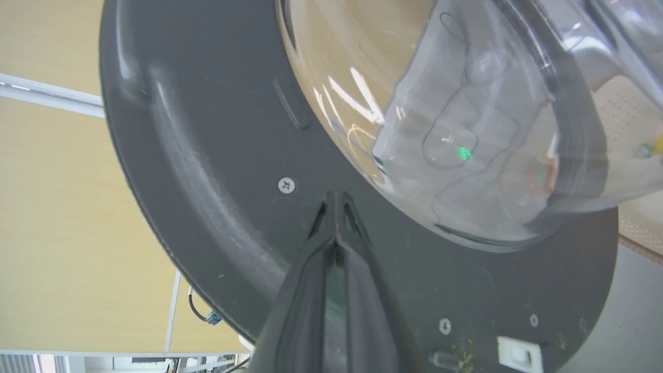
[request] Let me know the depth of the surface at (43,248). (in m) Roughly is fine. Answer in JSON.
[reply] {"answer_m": 0.57}
